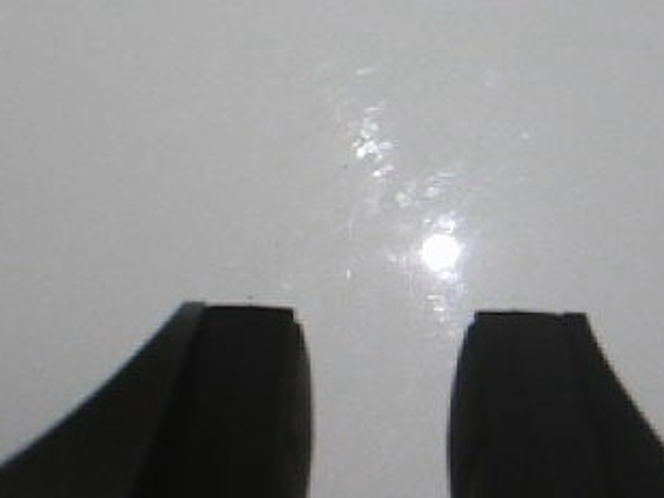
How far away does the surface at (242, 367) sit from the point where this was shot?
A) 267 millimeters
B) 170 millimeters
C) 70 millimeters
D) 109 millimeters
D) 109 millimeters
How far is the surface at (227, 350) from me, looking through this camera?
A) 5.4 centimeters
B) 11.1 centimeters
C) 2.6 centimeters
B) 11.1 centimeters
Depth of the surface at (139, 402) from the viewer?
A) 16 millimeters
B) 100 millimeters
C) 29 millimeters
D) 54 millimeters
B) 100 millimeters
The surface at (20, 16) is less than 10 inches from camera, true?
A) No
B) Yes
A) No
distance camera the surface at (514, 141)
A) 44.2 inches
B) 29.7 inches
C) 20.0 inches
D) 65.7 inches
C) 20.0 inches
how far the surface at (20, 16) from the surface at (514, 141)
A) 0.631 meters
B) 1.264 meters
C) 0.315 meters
C) 0.315 meters
